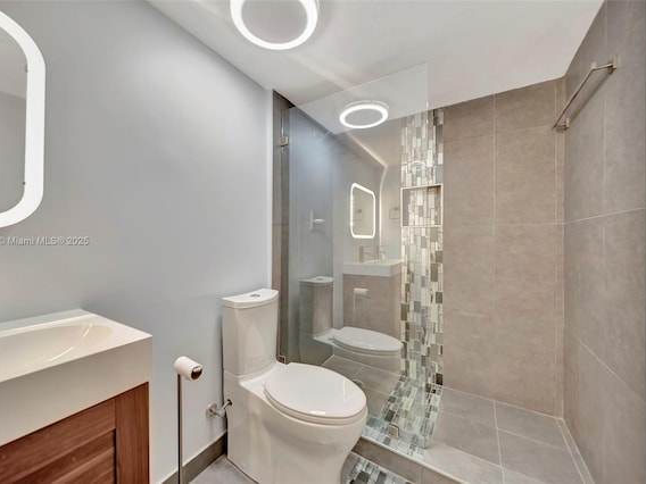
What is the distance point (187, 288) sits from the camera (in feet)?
4.44

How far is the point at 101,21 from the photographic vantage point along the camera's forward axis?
1.04m

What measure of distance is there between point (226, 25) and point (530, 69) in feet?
5.88

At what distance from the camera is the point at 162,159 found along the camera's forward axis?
1.24 m

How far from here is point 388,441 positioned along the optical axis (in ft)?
5.00

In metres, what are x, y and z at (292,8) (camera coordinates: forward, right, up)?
(1.19, -0.14, 1.03)

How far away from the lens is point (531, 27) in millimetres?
1405

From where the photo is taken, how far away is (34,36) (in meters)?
0.87

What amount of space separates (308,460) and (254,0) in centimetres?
203

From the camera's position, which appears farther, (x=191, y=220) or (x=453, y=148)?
(x=453, y=148)

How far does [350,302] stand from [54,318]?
1546mm

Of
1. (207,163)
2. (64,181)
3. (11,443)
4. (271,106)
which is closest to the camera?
(11,443)

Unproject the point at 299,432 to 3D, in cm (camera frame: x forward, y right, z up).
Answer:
(118, -11, -83)

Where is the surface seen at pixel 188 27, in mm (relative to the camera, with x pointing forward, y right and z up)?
(1333, -686, 1082)

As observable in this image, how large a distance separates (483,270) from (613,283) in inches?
34.0

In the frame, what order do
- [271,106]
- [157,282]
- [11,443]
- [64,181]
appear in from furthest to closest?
[271,106] > [157,282] > [64,181] > [11,443]

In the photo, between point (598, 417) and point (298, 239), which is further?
point (298, 239)

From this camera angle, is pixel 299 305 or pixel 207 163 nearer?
pixel 207 163

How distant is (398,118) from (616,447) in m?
1.80

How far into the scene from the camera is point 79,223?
969 millimetres

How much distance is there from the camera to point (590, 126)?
1.45 metres

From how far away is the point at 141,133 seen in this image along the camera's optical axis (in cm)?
117

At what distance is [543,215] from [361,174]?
1.25 m
